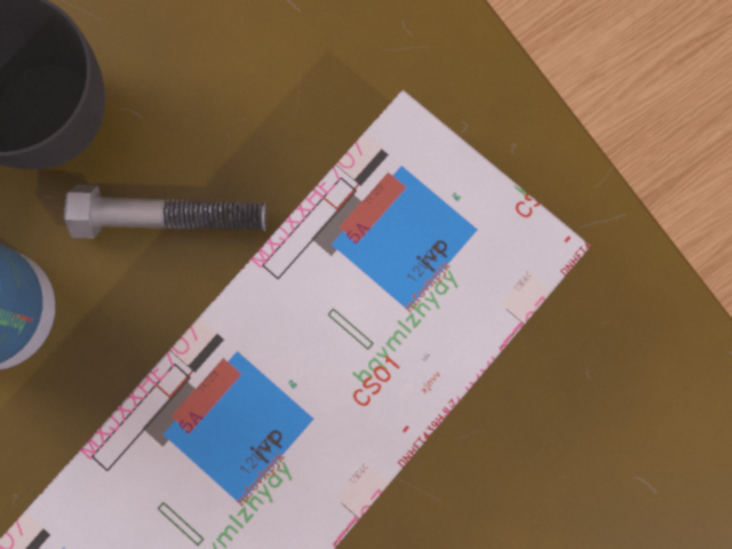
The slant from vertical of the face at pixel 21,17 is 6°.
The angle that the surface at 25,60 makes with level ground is 67°.
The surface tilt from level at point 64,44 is 75°.
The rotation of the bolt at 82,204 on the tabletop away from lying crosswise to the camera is 2°.
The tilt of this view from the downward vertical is 8°.
